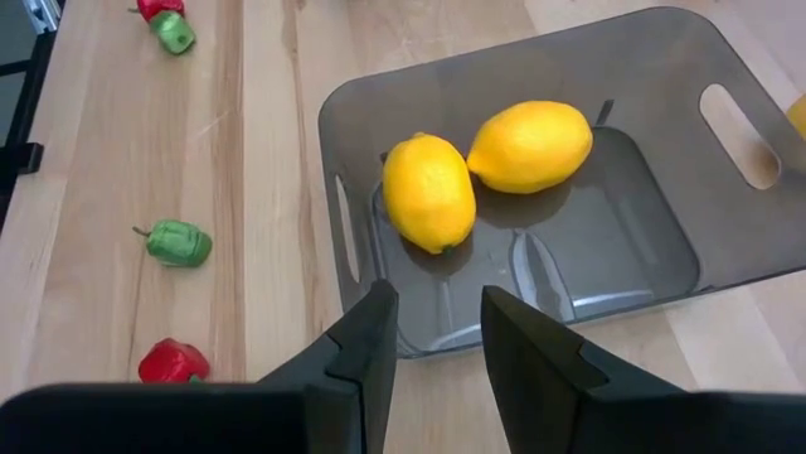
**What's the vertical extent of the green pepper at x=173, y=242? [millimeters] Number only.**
23

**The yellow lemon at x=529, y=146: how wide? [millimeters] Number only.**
64

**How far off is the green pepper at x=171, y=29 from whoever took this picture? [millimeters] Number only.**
340

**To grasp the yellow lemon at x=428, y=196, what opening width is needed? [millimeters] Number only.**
47

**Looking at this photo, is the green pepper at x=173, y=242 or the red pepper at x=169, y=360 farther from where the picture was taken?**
green pepper

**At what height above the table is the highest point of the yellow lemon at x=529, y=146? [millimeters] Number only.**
51

